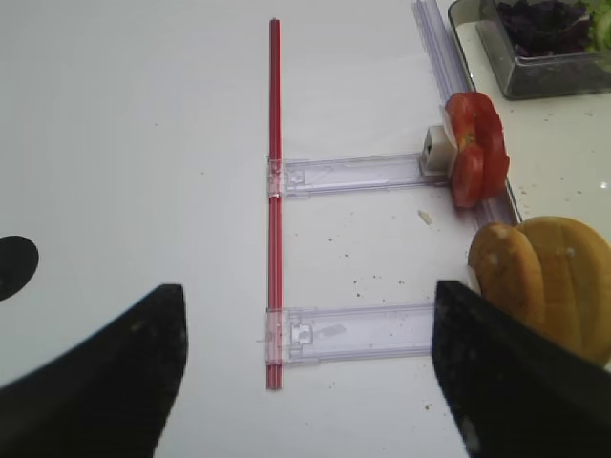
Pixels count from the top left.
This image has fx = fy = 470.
Depth to the upright bun halves at column 549, row 281, please. Report lengths in centimetres. Answer: 27.1
Depth to the spot at column 281, row 136, please. Report lengths in centimetres. Answer: 43.7
Depth to the spot at column 201, row 151, please. Report lengths in centimetres. Answer: 43.4
Depth to the spot at column 579, row 207, please. Report lengths in centimetres. Answer: 37.0
